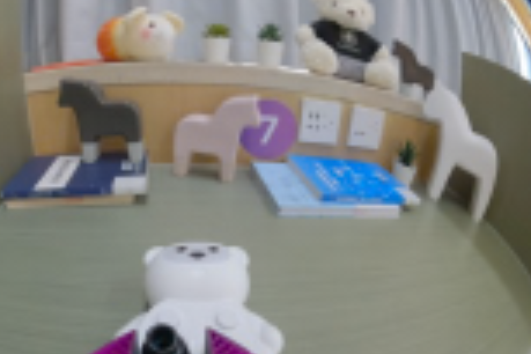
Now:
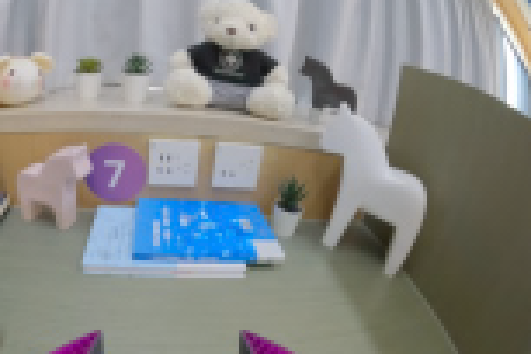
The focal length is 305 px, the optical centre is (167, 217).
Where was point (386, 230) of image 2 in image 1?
[470, 184]
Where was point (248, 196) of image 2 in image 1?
[372, 154]
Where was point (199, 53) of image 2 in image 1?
[322, 30]
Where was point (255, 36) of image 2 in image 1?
[365, 19]
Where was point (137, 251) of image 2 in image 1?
[323, 193]
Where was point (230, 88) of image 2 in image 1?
[351, 61]
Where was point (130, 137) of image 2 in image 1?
[284, 94]
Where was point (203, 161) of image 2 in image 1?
[342, 121]
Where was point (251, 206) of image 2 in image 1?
[375, 164]
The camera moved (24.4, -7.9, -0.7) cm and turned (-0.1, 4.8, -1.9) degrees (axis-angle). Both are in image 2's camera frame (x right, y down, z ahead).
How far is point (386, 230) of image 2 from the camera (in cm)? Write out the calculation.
In image 1: (470, 184)
Lens distortion: too large to triangulate
Estimated depth: about 52.5 cm
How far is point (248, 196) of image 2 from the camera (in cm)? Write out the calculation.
In image 1: (372, 154)
Lens distortion: too large to triangulate
Estimated depth: about 57.7 cm
